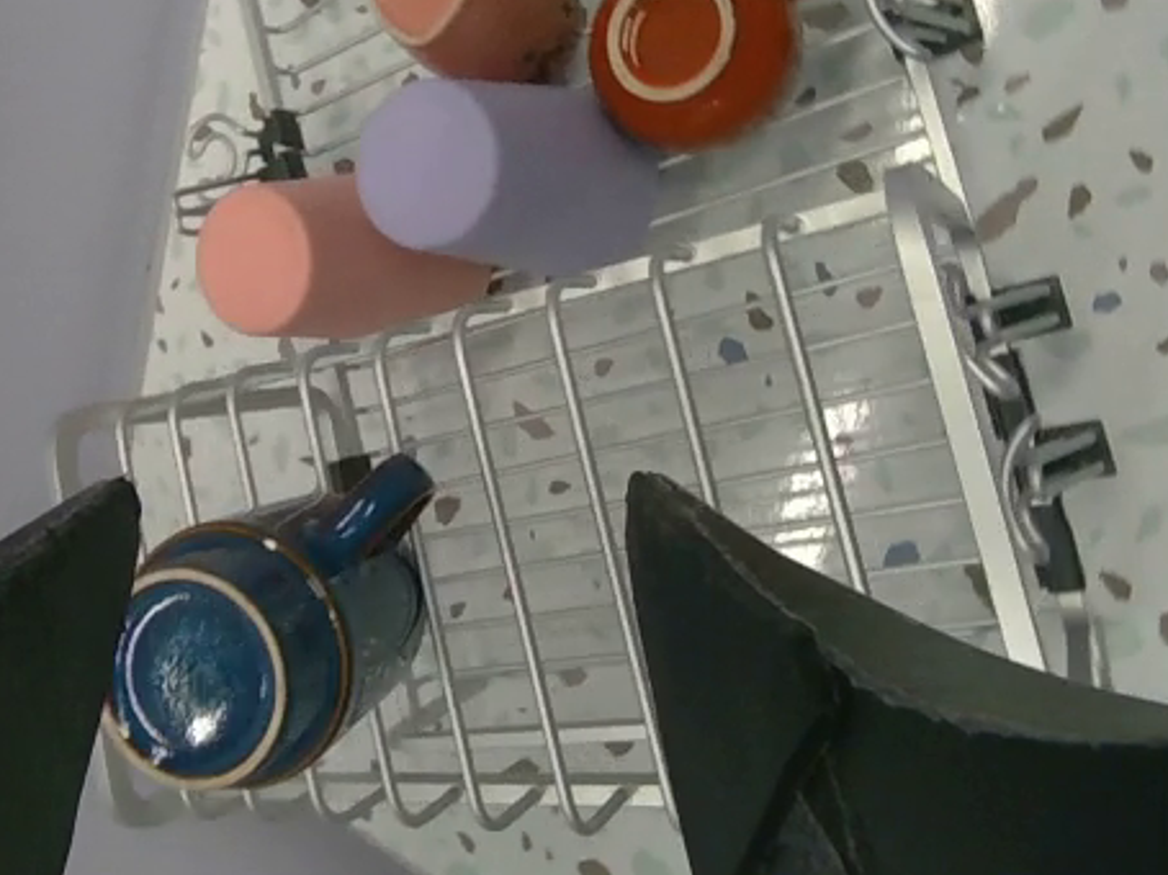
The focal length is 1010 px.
(1) If a cursor moved straight across the picture from right to left, would it pass the dark blue-black cup before the lavender tumbler at 515,176?
Solution: no
(2) Turn the photo upside down with a half-turn. Is the dark blue-black cup then to the right or left of the lavender tumbler at 515,176?
Solution: right
(3) Making a collage where they overlap and the real depth order is kept, which of the lavender tumbler at 515,176 or the dark blue-black cup goes behind?
Solution: the lavender tumbler
(4) Using a camera frame where z increases straight out from the lens, is the z value of the lavender tumbler at 515,176 larger than that of the dark blue-black cup?
Solution: yes
